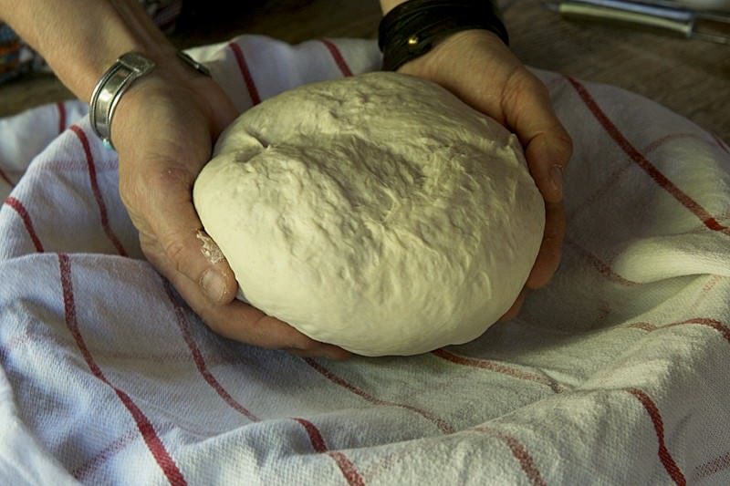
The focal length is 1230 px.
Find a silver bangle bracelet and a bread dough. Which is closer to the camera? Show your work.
Silver bangle bracelet: at (119, 86), depth ≈ 78.2 cm
Bread dough: at (374, 214), depth ≈ 67.0 cm
Comparison: 67.0 < 78.2
Answer: bread dough
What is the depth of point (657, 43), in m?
1.013
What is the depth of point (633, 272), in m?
0.746
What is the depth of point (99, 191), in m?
0.800
